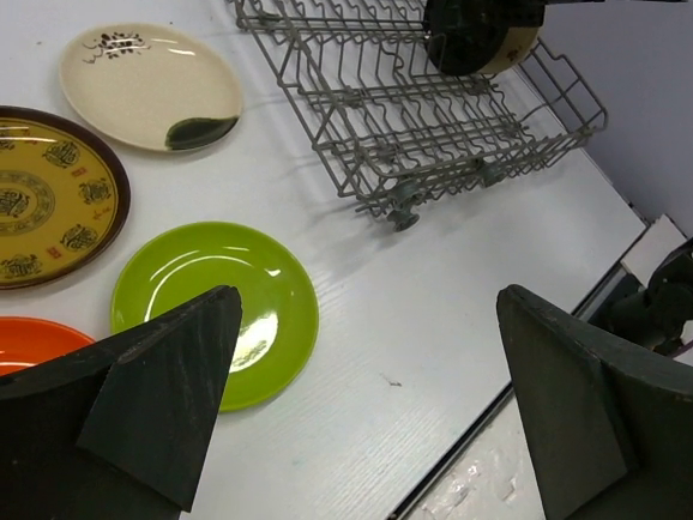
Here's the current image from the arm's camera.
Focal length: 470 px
Moving the brown patterned plate near (65, 191) over to the green plate near (198, 257) requires a horizontal shift in the frame to the right.
The position of the brown patterned plate near (65, 191), relative to the cream plate near (148, 85) in the camera's left/right, up/down and forward/back directions, is 2.3 cm left, 10.5 cm down and 7.8 cm back.
In the image, the green plate near (198, 257) is, relative to the orange plate near (30, 340), on the right.
The way the cream plate near (148, 85) must go, vertically in the frame, to land at the orange plate near (30, 340) is down.
Along the camera's depth axis, the orange plate near (30, 340) relative to the cream plate near (148, 85) is closer.
In image terms, the vertical direction the green plate near (198, 257) must move to reach the cream plate near (148, 85) is up.
